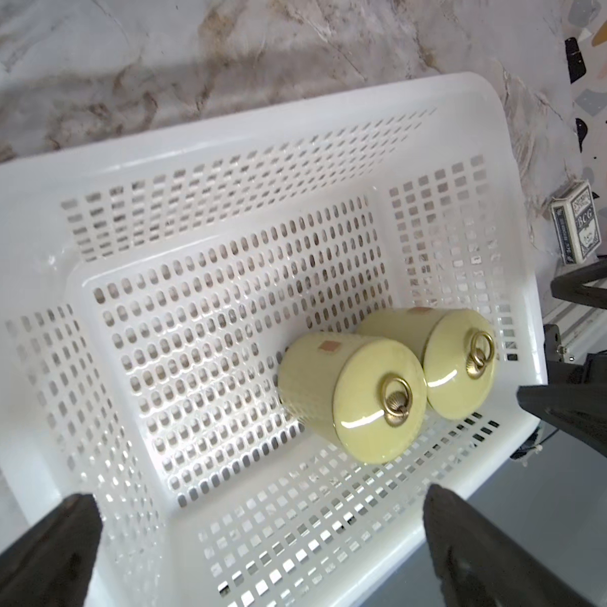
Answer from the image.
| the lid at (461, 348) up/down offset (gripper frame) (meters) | down 0.046 |
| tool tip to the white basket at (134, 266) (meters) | 0.187 |
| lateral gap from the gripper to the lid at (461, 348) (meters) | right 0.147 |
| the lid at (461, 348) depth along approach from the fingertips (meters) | 0.151 |
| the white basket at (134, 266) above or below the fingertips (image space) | above |
